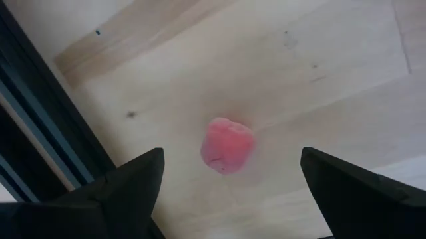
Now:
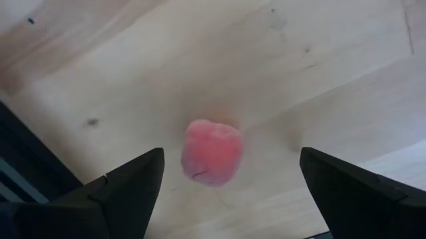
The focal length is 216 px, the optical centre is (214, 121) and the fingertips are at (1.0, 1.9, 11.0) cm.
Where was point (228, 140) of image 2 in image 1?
[242, 135]
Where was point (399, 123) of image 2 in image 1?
[401, 136]
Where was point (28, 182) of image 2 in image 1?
[77, 157]
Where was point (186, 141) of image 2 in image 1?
[207, 133]
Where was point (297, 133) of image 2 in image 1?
[304, 138]
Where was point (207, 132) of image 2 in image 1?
[225, 126]
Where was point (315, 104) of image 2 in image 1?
[321, 113]
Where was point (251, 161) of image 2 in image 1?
[261, 159]
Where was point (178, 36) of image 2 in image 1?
[209, 49]
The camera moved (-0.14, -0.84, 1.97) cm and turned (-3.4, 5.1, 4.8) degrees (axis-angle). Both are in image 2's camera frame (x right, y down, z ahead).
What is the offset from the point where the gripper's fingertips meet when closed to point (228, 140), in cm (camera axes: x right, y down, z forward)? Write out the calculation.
In image 1: (242, 135)
Lens distortion: small
Corrected for the turn = (242, 135) rotated by (3.4, -5.1, -4.8) degrees = (223, 121)
Shift in y = 121 - 140 = -19 px
Pixels from centre = 121 - 121 = 0 px
Depth = (focal length * move down - pixels from centre * move ahead) / shift = (216 * (-0.84) - 0 * 1.97) / (-19) = (-181.44 - 0) / (-19) = -181.44 / (-19) = 9.5 cm
Right of the camera = (x - centre x) * depth / focal length = (228 - 214) * 9.5 / 216 = 0.6 cm
Down from the camera = (y - centre y) * depth / focal length = (140 - 121) * 9.5 / 216 = 0.8 cm
Offset = (right, down, depth) - fingertips = (0.6, 0.8, 9.5) - (1.0, 1.9, 11.0) = (-0.4, -1.1, -1.5) cm
Between the fingers? maybe
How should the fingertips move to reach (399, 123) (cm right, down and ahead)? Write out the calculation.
In image 1: (401, 136)
Lens distortion: small
Corrected for the turn = (401, 136) rotated by (3.4, -5.1, -4.8) degrees = (370, 109)
Shift in x = 370 - 399 = -29 px
Pixels from centre = 370 - 214 = 156 px
Depth = (focal length * move right - pixels from centre * move ahead) / shift = (216 * (-0.14) - 156 * 1.97) / (-29) = (-30.24 - 307.32) / (-29) = -337.56 / (-29) = 11.6 cm
Right of the camera ~ 10.1 cm
Down from the camera ~ 0.1 cm
Offset = (right, down, depth) - fingertips = (10.1, 0.1, 11.6) - (1.0, 1.9, 11.0) = (9.1, -1.8, 0.6) cm
Between the fingers? no
